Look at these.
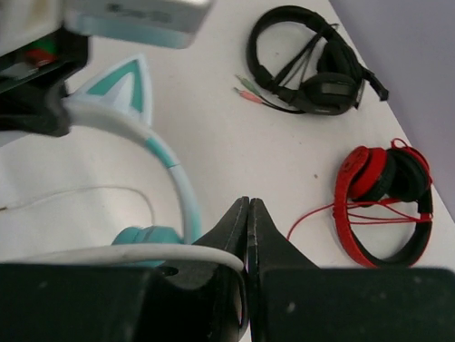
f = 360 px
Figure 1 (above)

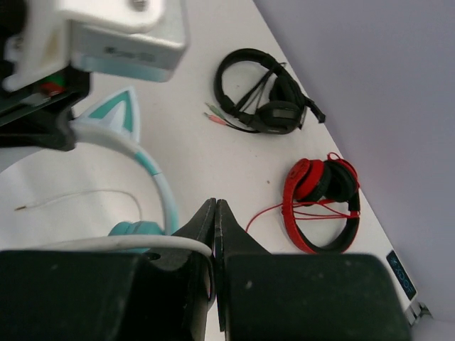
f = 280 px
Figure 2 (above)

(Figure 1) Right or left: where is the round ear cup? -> Right.
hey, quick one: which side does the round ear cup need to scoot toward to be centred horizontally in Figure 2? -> Left.
